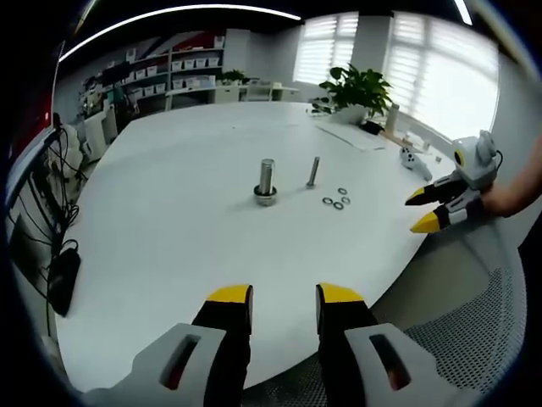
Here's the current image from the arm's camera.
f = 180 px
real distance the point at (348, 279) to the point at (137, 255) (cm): 26.8
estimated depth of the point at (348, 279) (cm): 19.2
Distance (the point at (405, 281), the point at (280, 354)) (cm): 18.6
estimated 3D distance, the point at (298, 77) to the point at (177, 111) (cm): 344.9
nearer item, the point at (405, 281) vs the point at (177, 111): point at (405, 281)
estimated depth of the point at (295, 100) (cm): 292.9
